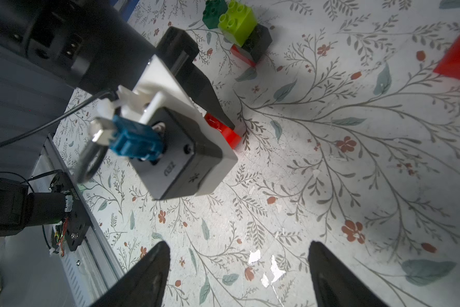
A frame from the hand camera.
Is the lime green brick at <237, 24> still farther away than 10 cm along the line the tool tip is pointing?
yep

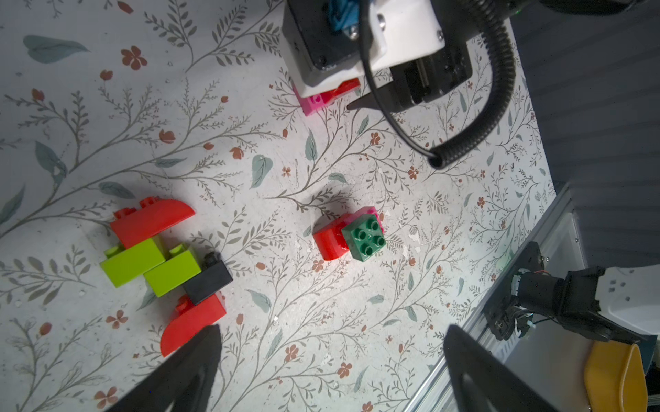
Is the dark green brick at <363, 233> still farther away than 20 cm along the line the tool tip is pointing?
nope

